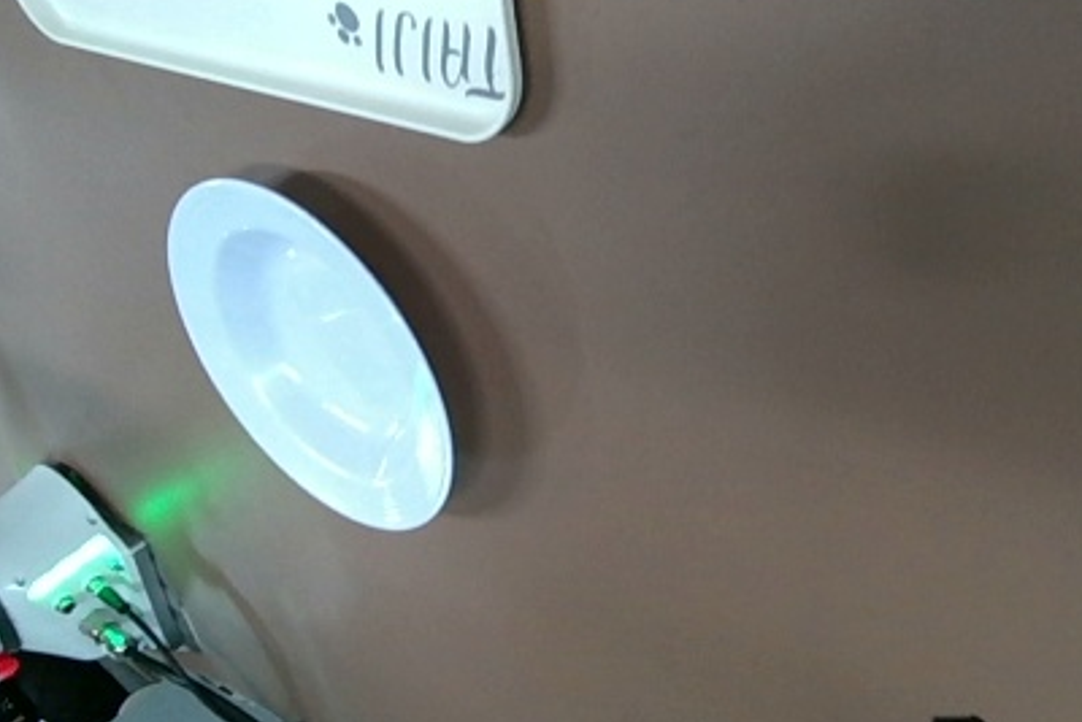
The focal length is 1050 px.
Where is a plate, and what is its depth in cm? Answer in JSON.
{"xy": [312, 355], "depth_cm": 61.9}
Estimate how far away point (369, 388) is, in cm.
60.2
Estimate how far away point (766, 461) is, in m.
0.455
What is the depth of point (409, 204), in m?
0.508
